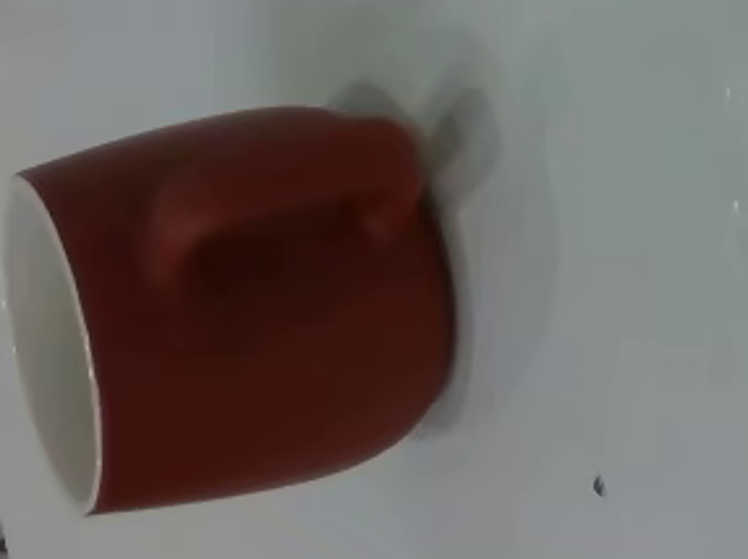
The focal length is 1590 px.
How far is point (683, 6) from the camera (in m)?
0.288
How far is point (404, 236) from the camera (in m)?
0.374
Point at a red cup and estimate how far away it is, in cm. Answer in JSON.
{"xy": [226, 286], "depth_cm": 34.7}
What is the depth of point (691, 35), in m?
0.288
